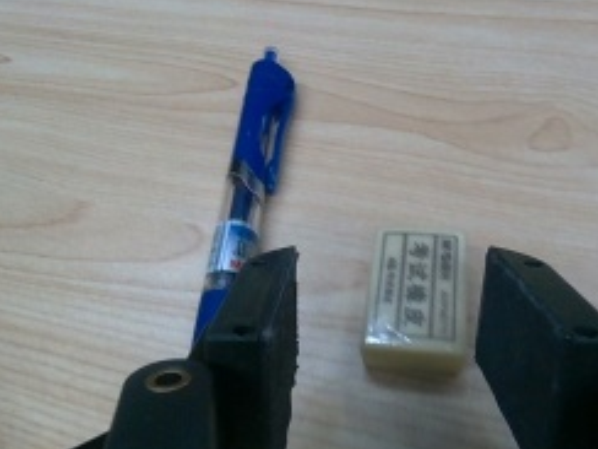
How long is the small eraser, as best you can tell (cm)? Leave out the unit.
3.3
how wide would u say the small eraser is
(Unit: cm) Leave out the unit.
2.2
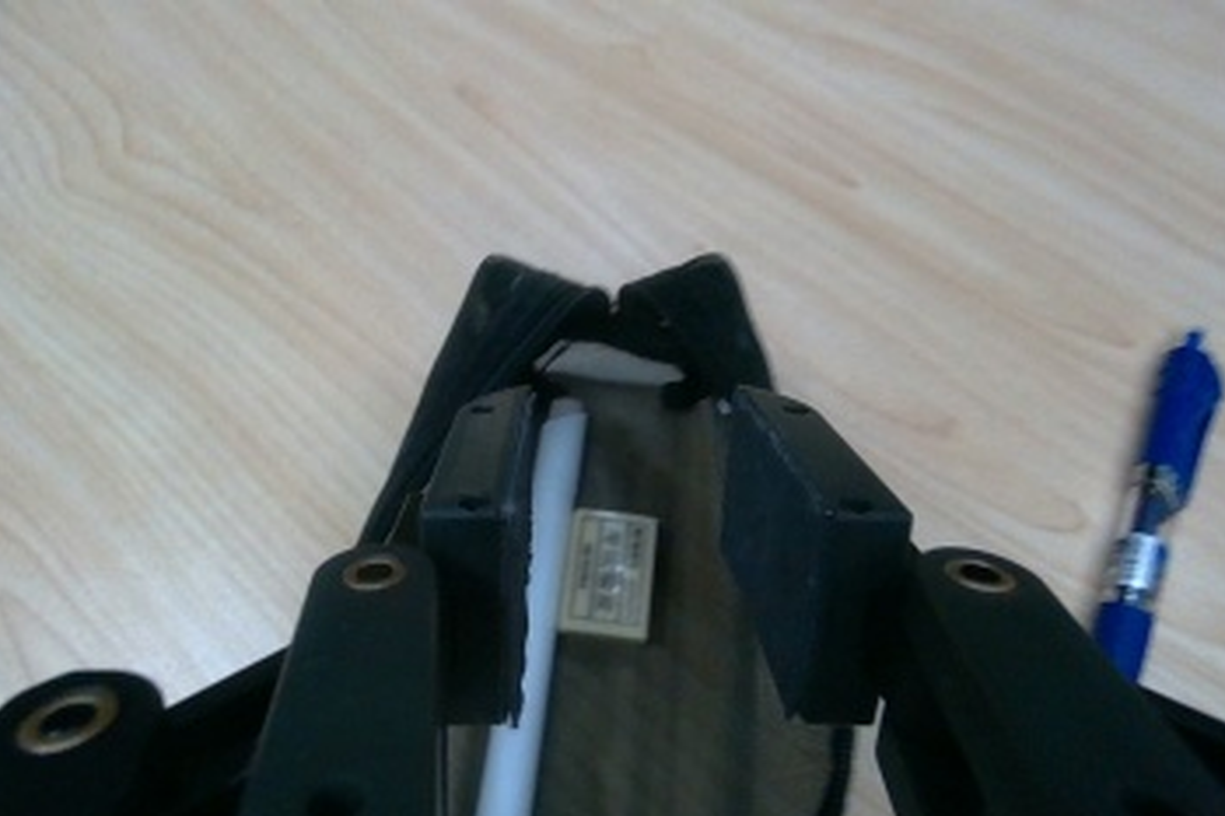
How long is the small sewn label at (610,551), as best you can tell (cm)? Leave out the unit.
3.3
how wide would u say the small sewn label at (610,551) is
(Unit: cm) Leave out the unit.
2.3
